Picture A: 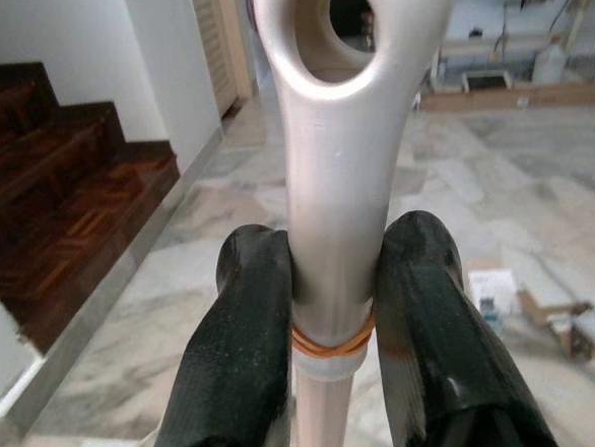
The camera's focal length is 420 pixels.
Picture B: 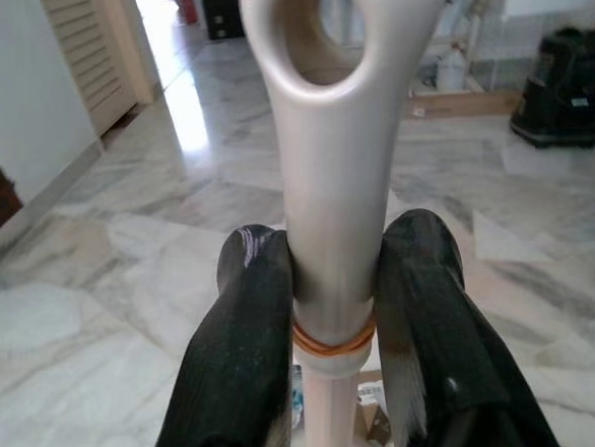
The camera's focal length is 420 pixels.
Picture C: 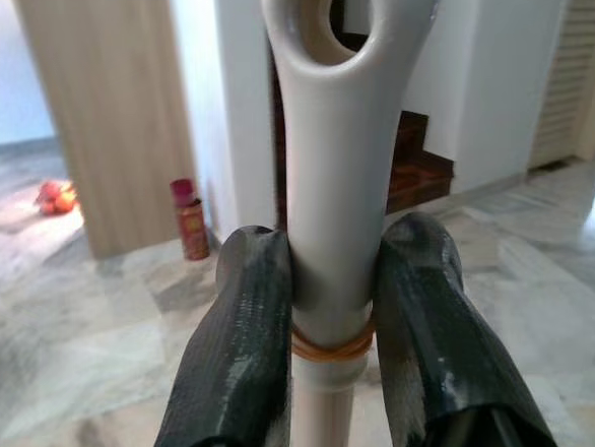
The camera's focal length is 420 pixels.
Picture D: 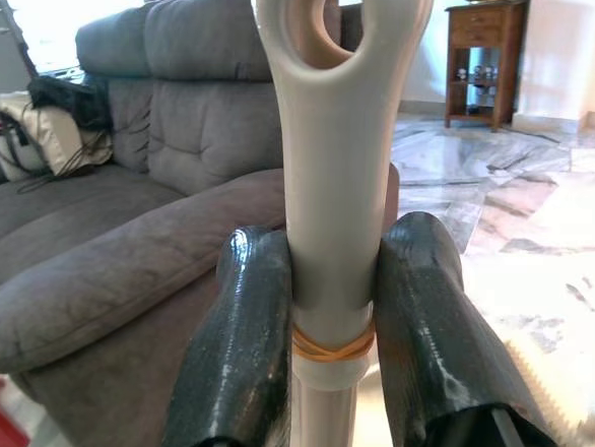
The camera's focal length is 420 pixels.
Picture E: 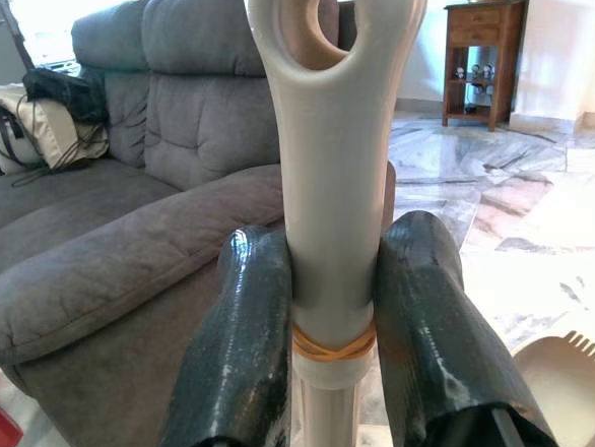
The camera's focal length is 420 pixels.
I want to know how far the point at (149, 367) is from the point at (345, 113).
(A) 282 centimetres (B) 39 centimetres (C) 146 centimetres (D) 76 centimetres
(D)
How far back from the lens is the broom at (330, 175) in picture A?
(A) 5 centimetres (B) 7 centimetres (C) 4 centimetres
(B)
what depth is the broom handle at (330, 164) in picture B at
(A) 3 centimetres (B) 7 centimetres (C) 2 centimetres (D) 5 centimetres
(B)
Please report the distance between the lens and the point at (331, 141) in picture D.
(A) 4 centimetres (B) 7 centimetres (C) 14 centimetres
(B)
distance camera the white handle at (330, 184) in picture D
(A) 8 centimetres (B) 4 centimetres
(A)
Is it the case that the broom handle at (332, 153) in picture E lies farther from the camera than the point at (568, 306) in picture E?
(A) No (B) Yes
(A)
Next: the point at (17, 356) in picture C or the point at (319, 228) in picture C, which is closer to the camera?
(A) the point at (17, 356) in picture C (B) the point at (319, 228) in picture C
(B)
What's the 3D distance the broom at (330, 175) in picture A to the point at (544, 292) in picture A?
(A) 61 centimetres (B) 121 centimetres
(B)
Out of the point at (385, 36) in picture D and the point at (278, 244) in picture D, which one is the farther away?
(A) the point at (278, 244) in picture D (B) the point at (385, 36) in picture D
(A)
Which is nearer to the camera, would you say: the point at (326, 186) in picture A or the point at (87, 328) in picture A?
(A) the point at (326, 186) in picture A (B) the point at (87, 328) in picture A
(A)
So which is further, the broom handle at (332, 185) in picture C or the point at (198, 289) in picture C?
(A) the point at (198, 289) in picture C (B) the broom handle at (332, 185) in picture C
(A)
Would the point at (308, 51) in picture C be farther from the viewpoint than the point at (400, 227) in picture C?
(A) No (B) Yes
(A)
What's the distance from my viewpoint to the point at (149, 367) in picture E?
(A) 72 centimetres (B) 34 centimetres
(A)
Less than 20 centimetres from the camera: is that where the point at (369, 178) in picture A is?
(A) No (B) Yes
(B)
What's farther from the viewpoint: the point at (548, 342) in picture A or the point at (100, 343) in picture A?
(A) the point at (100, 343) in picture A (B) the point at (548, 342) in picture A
(A)
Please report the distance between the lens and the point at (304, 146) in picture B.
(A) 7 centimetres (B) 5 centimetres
(A)
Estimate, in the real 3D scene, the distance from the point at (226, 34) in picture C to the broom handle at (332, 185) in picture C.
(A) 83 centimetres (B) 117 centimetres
(B)
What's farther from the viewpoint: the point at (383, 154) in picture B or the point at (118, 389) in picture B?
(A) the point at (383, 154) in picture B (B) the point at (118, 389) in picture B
(B)
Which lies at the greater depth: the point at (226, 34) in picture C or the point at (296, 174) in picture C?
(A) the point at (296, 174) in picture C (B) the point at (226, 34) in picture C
(B)
